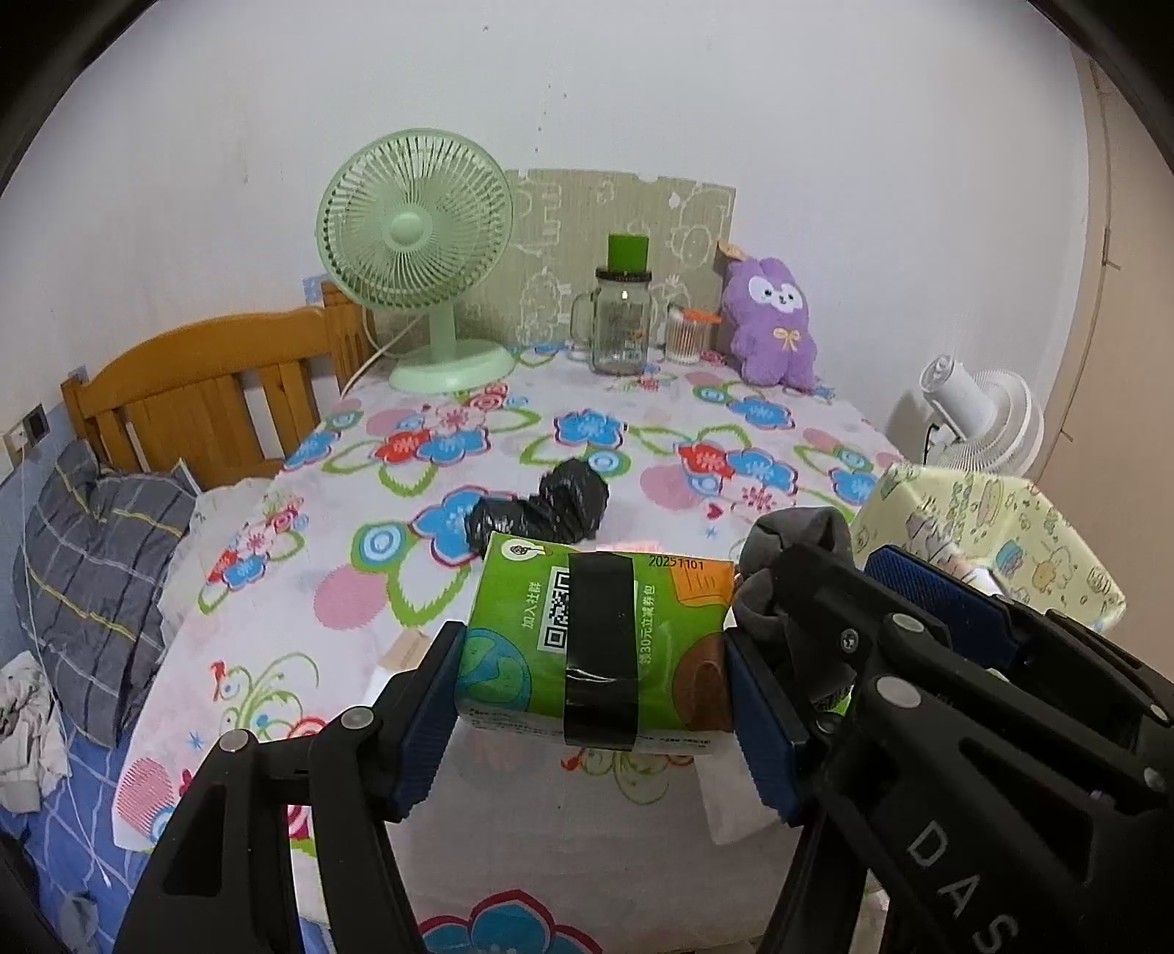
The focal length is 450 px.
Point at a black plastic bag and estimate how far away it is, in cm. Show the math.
Position in the image: (544, 507)
Edges: (465, 529), (608, 492)
Span in pixels = sqrt((608 - 465)^2 + (529 - 492)^2) = 148 px
Real span: about 10.2 cm
Depth = focal length * real span / span in pixels = 450 * 10.2 / 148 = 31.0 cm
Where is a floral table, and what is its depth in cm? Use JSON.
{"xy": [514, 441], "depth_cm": 42.8}
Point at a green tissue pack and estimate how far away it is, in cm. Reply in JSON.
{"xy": [595, 624], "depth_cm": 11.0}
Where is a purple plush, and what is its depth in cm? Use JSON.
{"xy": [771, 323], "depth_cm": 55.4}
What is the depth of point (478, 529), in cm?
28.5
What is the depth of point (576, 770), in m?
0.191
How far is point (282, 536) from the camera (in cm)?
30.6
